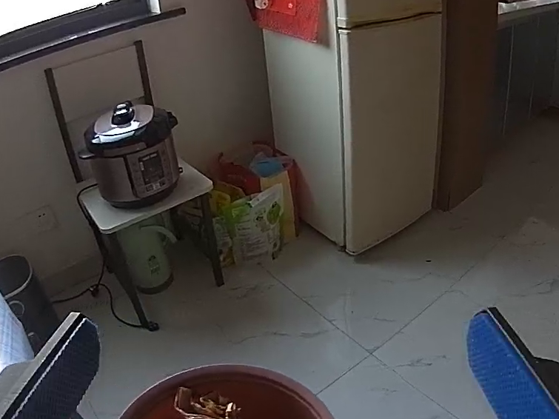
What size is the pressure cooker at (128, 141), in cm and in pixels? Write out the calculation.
Real span ≈ 32.4 cm
Opposite edges: (126, 101), (133, 208)
Span in pixels = √((133 − 126)² + (208 − 101)²) = 107 px
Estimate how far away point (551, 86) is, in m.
2.597
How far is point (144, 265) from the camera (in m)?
1.558
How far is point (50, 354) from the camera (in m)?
0.091
